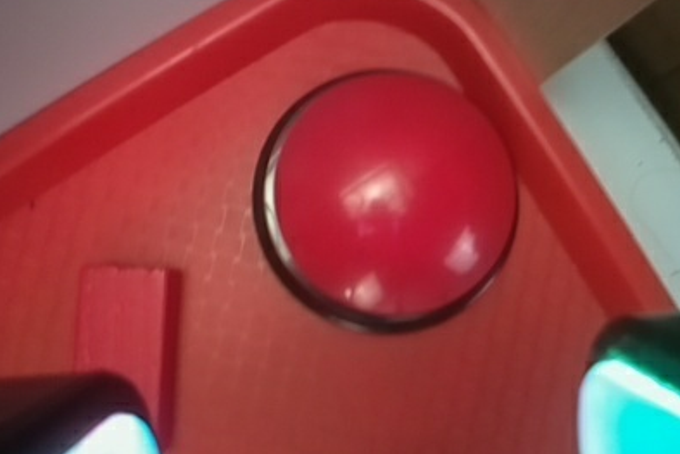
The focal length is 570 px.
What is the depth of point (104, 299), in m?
0.174
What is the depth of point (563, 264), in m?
0.200
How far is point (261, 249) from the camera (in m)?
0.176
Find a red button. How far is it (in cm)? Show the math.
Location: (384, 182)
Edge pixels: (258, 201), (516, 201)
Size in pixels = 516 - 258 = 258 px
Physical size ~ 7.5 cm
Distance from the camera = focal length * physical size / size in pixels = 570 * 7.5 / 258 = 16.6 cm
